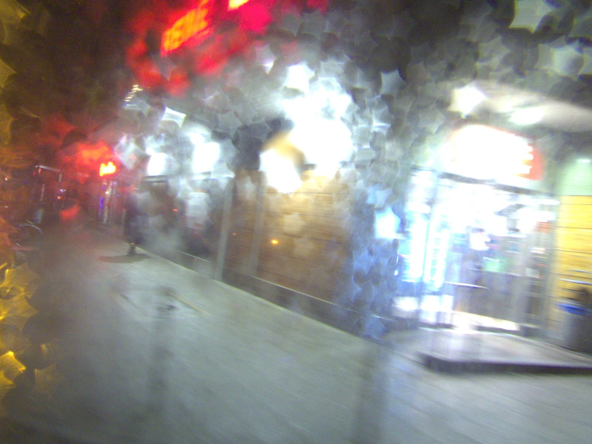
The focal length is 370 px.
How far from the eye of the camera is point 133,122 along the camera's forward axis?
32.1 ft

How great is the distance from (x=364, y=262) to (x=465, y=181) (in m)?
2.10

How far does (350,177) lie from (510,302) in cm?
418

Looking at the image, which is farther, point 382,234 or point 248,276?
point 248,276

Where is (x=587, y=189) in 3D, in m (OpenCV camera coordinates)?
(4.59, -0.49, 5.79)

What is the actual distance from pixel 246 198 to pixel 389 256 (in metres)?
3.65

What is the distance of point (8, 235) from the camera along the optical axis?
8.68 metres

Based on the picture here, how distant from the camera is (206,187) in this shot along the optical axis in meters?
9.37

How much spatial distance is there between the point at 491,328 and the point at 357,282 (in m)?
2.53

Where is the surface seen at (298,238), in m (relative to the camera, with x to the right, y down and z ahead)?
(0.05, 0.28, 6.39)

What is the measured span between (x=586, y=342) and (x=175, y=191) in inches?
392

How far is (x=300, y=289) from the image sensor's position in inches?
243

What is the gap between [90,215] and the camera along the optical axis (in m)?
20.7

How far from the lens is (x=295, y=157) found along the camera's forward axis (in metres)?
6.65

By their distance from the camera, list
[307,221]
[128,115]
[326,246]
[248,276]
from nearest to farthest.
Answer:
[326,246] → [307,221] → [248,276] → [128,115]

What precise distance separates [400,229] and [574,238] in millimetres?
3054

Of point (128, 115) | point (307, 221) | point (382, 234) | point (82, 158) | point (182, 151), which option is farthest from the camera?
point (82, 158)

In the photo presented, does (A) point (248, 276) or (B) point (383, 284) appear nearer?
(B) point (383, 284)

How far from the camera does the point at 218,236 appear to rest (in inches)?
330

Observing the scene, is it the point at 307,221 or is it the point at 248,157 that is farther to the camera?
the point at 248,157

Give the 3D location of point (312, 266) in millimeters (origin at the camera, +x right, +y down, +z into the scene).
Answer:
(277, 719, 6067)

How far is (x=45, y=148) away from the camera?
38.8ft

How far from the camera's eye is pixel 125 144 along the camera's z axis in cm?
1323
